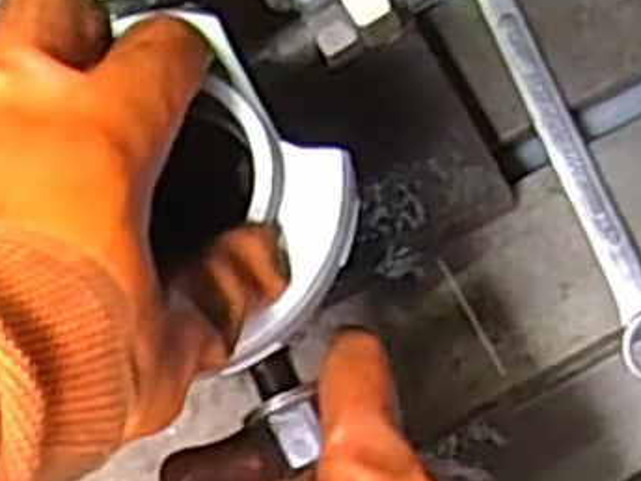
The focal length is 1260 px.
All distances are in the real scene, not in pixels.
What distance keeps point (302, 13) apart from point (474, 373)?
0.784 feet

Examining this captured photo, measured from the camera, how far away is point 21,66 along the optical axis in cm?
32.5

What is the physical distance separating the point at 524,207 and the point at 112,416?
0.353 meters

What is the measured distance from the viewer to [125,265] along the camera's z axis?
30.0cm

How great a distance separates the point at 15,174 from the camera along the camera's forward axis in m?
0.297

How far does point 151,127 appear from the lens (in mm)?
325

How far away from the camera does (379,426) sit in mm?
391

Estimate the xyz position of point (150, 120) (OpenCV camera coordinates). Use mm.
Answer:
(-42, -30, 326)

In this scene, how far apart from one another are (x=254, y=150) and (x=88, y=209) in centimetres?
9.2

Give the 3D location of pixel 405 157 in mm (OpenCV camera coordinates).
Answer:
(40, -39, 586)

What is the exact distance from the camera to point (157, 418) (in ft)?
1.047

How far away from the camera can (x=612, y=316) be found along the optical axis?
1.966ft

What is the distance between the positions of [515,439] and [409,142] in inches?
7.05

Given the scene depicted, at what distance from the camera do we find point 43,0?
0.337m

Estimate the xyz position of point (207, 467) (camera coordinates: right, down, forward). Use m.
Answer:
(-0.036, 0.073, 0.419)

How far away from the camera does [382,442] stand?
1.270ft
